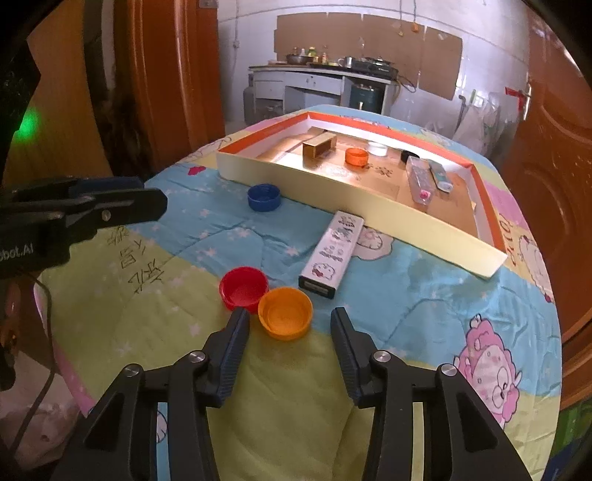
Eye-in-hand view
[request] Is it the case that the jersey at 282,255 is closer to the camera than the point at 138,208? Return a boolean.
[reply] no jersey visible
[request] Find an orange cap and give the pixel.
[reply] 285,313
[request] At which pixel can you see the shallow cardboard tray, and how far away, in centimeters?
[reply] 333,192, 18.4 cm
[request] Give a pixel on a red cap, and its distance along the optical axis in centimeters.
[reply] 242,286, 14.1 cm
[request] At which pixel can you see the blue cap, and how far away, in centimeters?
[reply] 263,197, 21.0 cm
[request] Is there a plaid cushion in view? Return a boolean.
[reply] false
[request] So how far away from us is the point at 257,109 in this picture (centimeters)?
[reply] 184.7
